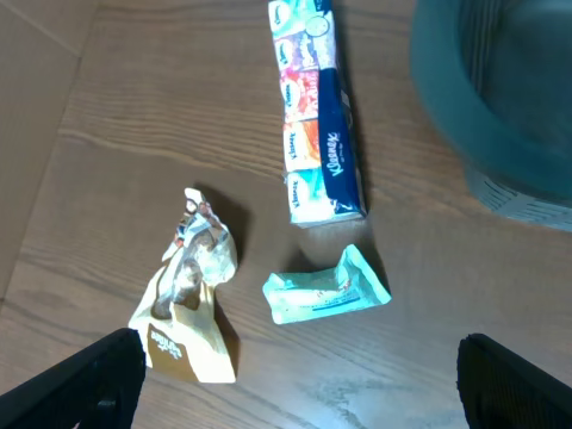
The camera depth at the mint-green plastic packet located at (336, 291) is 37.6 cm.
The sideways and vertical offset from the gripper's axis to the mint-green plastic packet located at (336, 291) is 3.5 cm to the right and 16.0 cm down.
